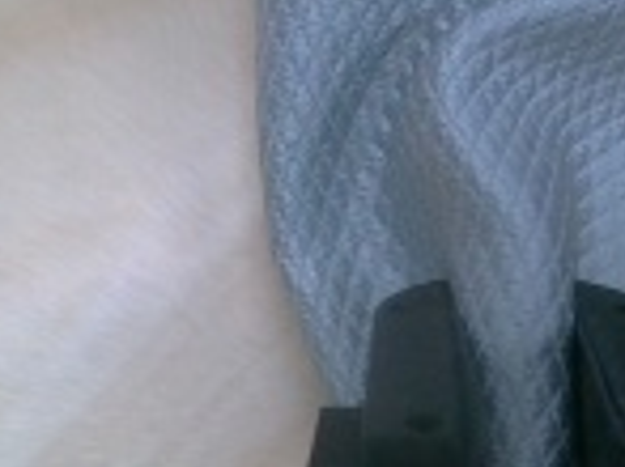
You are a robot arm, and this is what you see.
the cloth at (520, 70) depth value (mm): 96
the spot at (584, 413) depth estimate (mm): 86
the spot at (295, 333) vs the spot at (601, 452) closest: spot at (601, 452)
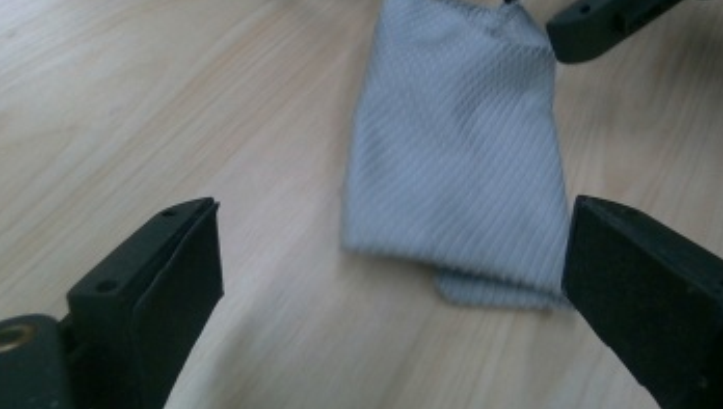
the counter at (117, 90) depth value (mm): 159
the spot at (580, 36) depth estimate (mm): 145
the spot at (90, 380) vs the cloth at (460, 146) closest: spot at (90, 380)
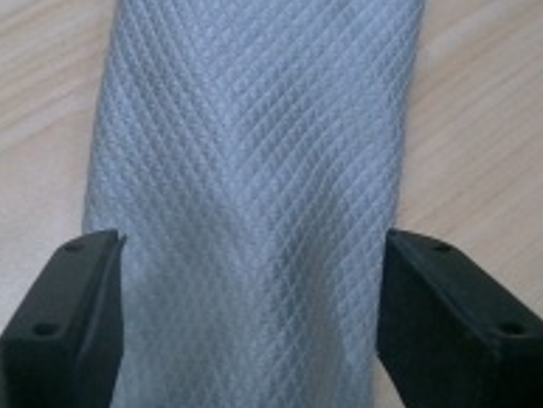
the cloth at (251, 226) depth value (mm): 116
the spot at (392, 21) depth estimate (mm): 150
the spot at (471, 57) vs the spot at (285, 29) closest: spot at (285, 29)
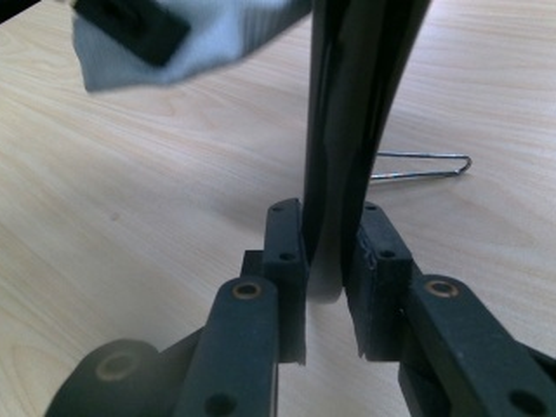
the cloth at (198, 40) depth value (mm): 160
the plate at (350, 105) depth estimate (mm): 61
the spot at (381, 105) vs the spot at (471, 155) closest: spot at (381, 105)
